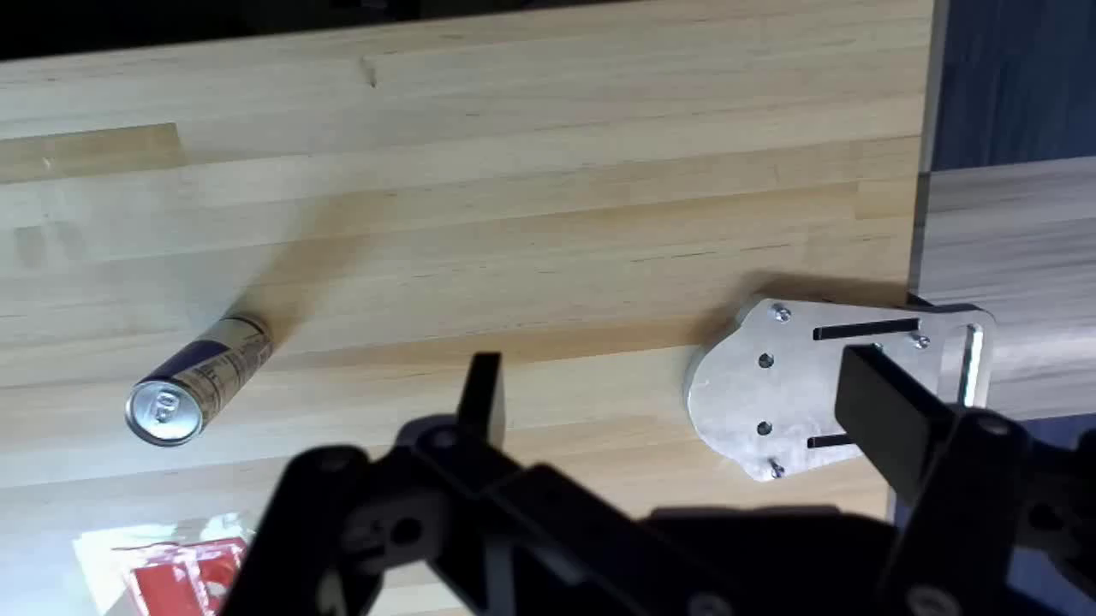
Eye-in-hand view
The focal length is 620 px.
Of the two, the platform at pixel column 823, row 385 and the can at pixel column 199, row 377, the farther is the platform.
The width across the can at pixel column 199, row 377 works out to 5.5 cm.
The span of the can at pixel column 199, row 377 along its longest direction is 13.6 cm.
